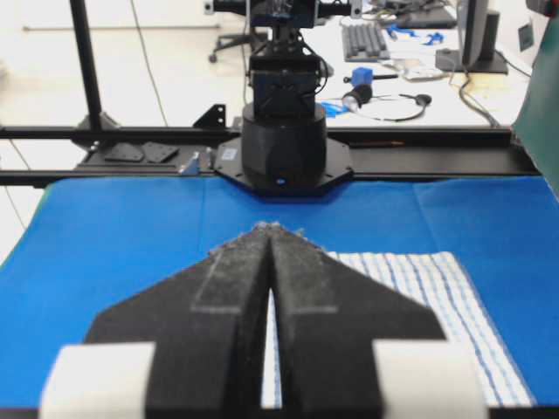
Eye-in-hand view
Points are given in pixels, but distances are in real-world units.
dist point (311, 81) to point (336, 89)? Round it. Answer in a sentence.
They're about 62 cm apart.
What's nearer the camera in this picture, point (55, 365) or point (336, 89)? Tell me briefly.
Should be point (55, 365).
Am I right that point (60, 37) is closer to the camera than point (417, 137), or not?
No.
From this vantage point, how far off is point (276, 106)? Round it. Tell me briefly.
75 cm, roughly.
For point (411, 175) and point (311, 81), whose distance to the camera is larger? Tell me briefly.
Point (411, 175), I'd say.
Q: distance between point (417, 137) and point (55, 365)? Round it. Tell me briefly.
Around 92 cm.
